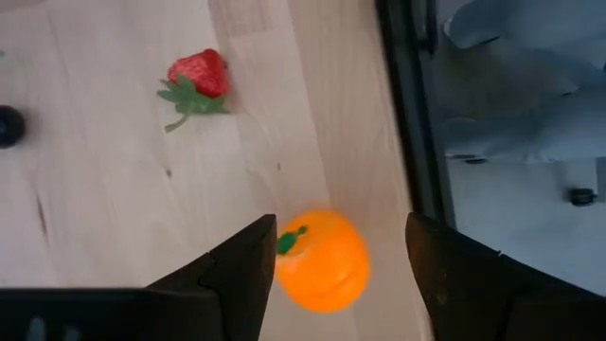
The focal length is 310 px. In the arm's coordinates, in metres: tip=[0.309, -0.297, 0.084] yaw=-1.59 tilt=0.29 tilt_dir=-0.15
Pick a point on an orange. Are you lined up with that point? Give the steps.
Orange: pixel (322, 260)
Going straight down, the gripper lands at: (317, 196)
Gap right in the image ≈ 0.000 m
Gap up in the image ≈ -0.028 m
Image right, in the arm's axes = (cos(yaw), sin(yaw)) = (cos(-1.59), sin(-1.59)) = (-0.019, -1.000)
Image up, in the arm's axes = (-sin(yaw), cos(yaw)) = (1.000, -0.019)
Move = gap right × image right + gap up × image up = 0.000 × (-0.019, -1.000) + (-0.028) × (1.000, -0.019) = (-0.028, 0.001) m
New position = tip + move = (0.309, -0.297) + (-0.028, 0.001) = (0.281, -0.296) m
Distance to move = √((-0.028)² + 0.001²) = 0.028 m
Lined up (within 0.02 m)? 0.028 ≥ 0.02, so no
